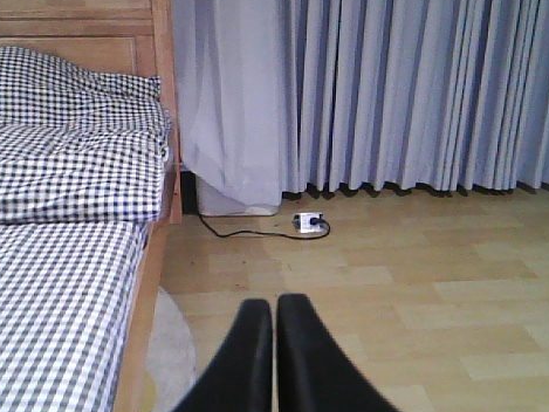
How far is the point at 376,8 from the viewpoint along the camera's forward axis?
7.448ft

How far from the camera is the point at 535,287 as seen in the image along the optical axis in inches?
76.16

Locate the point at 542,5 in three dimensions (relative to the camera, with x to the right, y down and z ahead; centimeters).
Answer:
(107.3, -80.6, 233.3)

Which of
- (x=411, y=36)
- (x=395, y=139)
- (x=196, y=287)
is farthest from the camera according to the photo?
(x=395, y=139)

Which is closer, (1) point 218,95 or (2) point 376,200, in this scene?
(1) point 218,95

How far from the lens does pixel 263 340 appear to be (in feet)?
0.318

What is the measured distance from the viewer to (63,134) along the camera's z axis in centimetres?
153.3

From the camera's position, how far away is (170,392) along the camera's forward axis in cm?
143.8

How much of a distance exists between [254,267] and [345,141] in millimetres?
771

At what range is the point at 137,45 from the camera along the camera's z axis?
2.019 metres

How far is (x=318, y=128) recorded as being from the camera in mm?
2437

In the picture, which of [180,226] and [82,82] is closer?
[82,82]

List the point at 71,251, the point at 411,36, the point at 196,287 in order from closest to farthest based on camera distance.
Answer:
the point at 71,251 < the point at 196,287 < the point at 411,36

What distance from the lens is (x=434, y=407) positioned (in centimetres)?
142.8

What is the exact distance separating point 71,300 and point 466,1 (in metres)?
1.964

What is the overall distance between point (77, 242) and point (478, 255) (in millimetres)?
1500

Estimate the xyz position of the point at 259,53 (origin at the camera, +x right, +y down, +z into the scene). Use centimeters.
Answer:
(-5.7, -57.5, 216.9)

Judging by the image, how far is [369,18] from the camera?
2272mm

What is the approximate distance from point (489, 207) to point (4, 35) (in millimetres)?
2008

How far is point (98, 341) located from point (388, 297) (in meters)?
1.167

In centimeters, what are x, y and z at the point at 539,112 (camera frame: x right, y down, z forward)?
(113.7, -40.1, 251.4)

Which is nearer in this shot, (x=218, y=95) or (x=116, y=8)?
(x=116, y=8)

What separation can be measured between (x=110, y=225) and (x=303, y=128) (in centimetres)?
133.1
